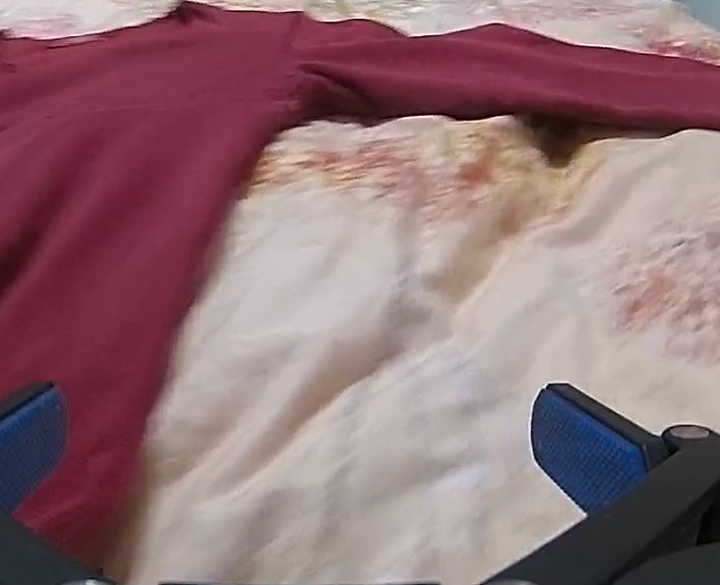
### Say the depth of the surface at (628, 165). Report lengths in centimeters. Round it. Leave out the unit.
34

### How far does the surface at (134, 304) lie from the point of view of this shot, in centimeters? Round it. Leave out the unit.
26

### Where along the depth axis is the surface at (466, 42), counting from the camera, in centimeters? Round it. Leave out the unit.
46

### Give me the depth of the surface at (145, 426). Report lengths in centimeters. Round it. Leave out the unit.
23

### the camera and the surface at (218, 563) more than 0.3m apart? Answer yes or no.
no

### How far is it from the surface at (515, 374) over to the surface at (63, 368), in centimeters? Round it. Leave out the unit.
16

